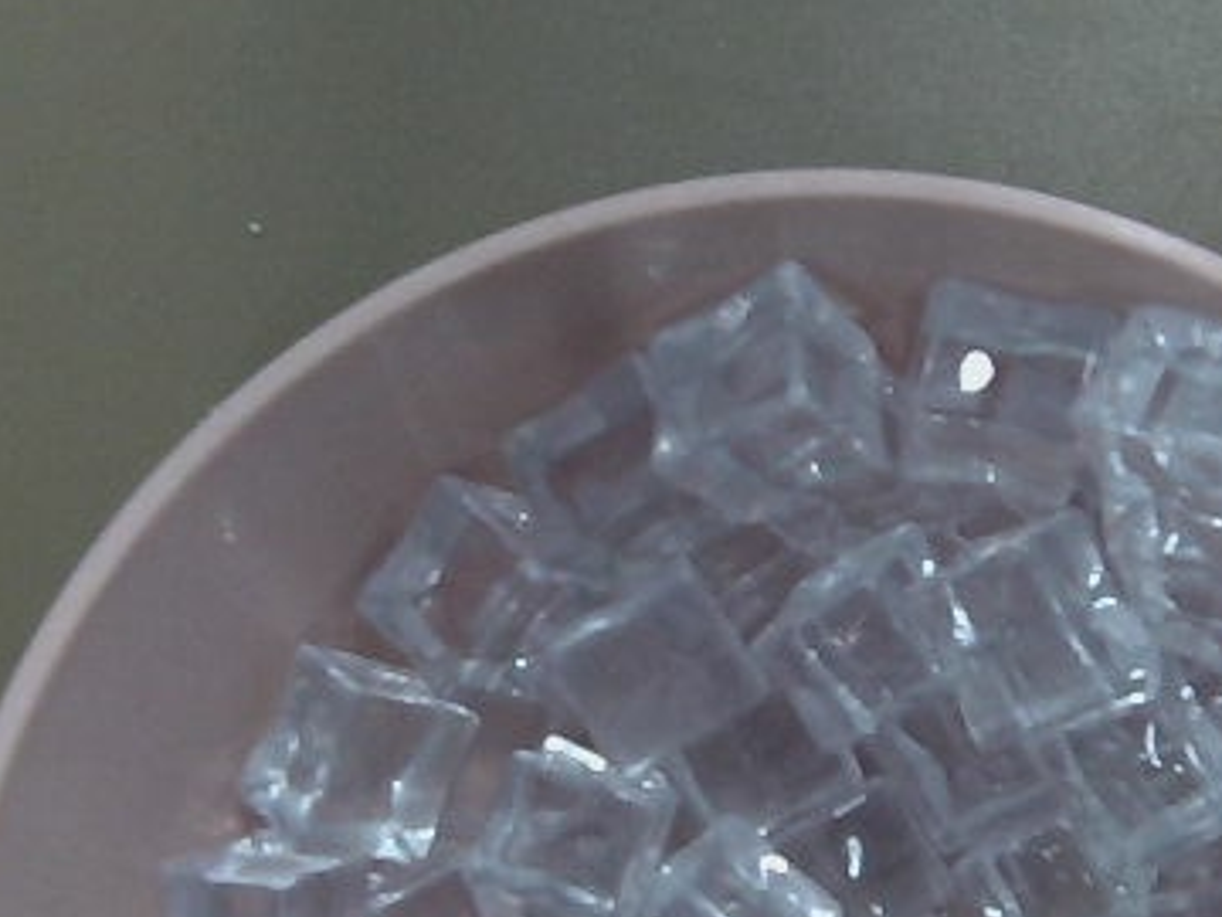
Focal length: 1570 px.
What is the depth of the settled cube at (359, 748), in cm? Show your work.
Physical size ≈ 2.6 cm
Endpoints: (321, 850), (390, 669)
Size in the image = √((390 − 321)² + (850 − 669)²) = 194 px
Depth = focal length × physical size ÷ size in the image = 1570 × 2.6 ÷ 194 = 21.0 cm
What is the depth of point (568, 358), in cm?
20.0
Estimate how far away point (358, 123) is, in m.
0.283
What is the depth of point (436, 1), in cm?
28.5
